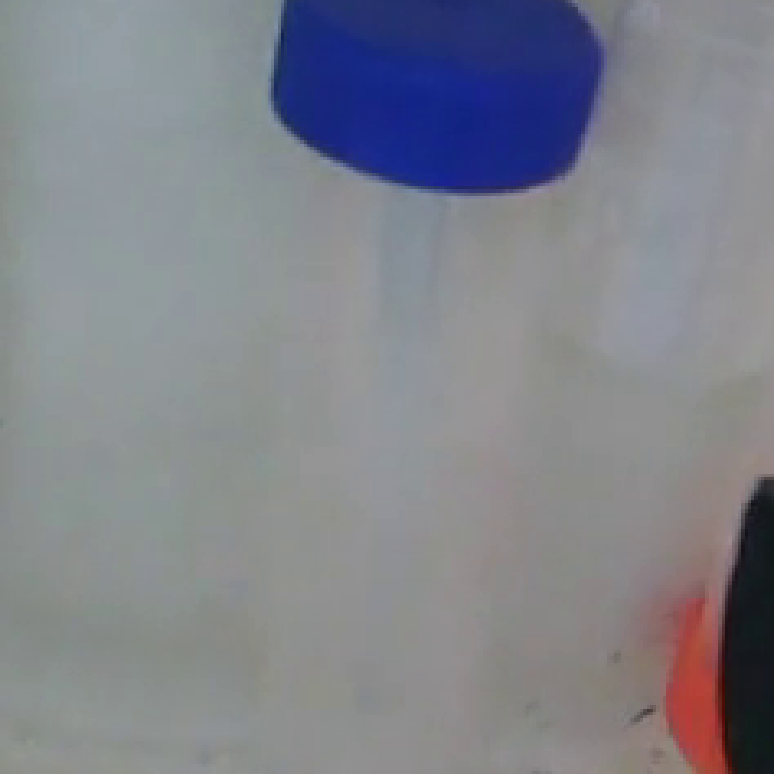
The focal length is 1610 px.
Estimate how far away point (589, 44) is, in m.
0.174
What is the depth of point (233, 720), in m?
0.229
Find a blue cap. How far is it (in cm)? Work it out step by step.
Position in the image: (435, 73)
Opposite edges: (280, 46), (593, 98)
Apparent size = √((593 − 280)² + (98 − 46)²) = 317 px
True size ≈ 3.3 cm
Depth = focal length × true size / apparent size = 1610 × 3.3 / 317 = 16.8 cm
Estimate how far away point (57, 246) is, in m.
0.201
